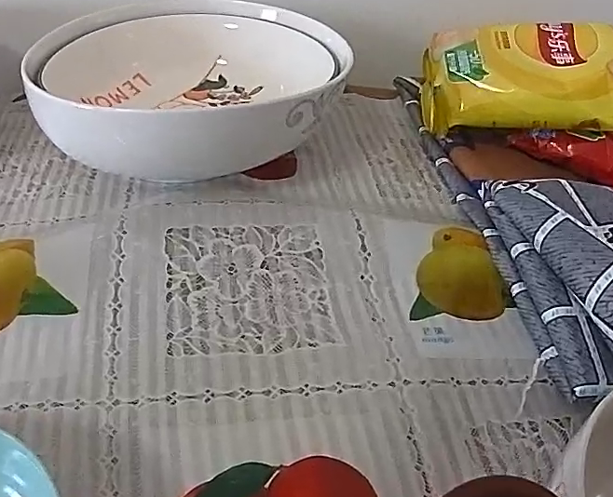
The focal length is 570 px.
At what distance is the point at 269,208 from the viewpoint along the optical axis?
31.7 cm

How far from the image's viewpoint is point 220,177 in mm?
343

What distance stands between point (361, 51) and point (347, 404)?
34.2cm

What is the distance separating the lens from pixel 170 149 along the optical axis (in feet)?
0.921

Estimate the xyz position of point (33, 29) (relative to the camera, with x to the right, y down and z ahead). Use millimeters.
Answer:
(-214, -189, 399)

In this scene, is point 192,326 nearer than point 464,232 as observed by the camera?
Yes

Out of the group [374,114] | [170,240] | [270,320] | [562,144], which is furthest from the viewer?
[374,114]

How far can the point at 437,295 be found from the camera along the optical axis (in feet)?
0.958

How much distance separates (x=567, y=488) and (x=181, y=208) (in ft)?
0.751

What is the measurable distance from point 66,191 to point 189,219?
8.5cm

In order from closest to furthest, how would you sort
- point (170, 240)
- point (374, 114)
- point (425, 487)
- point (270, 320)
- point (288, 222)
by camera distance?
point (425, 487) < point (270, 320) < point (170, 240) < point (288, 222) < point (374, 114)

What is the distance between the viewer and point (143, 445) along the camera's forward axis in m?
0.205

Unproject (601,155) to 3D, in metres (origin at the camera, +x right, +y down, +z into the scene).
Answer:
(0.212, -0.082, 0.386)

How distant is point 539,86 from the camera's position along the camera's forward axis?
0.362 metres

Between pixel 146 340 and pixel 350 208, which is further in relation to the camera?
pixel 350 208

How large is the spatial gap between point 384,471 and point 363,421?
24mm

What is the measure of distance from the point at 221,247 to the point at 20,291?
10.1 centimetres

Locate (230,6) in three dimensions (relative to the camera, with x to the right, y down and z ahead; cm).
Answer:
(-5.9, -18.6, 40.3)

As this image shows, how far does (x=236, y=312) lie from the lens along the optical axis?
26.4cm

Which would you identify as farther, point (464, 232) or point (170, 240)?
point (464, 232)

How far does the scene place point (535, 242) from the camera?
0.902 feet

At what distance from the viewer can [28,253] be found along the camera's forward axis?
0.265 m

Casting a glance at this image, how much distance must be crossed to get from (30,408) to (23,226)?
11.8 cm
